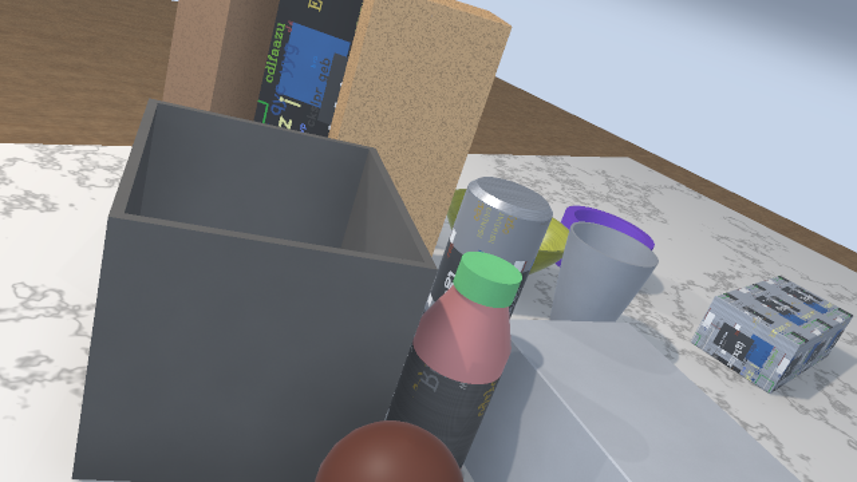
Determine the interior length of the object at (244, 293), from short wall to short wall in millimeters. 140 mm
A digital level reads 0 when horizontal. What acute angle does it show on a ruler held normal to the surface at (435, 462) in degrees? 67°
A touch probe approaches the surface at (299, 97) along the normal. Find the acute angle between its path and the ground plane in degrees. 0°
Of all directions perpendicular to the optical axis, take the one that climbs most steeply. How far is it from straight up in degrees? 23°
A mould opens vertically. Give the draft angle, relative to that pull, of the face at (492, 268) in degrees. 90°
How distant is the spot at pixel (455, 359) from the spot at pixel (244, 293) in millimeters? 102 mm
